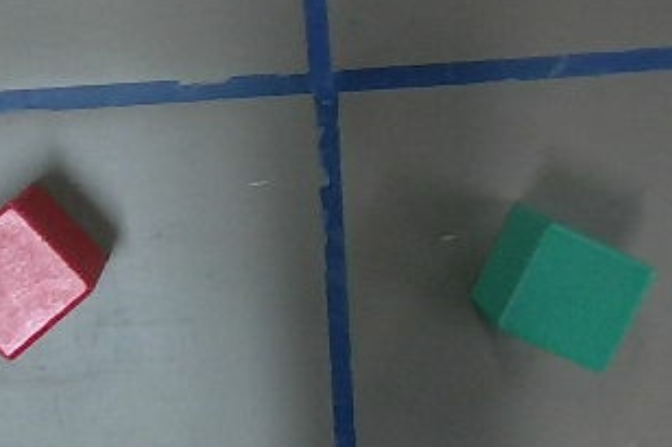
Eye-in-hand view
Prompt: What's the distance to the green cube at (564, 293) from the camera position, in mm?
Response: Somewhere near 408 mm.

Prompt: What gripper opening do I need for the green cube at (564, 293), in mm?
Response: Around 62 mm across.

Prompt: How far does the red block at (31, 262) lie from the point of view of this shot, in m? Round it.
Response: Approximately 0.40 m.

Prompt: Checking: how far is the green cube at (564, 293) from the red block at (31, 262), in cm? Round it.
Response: 21 cm or so.

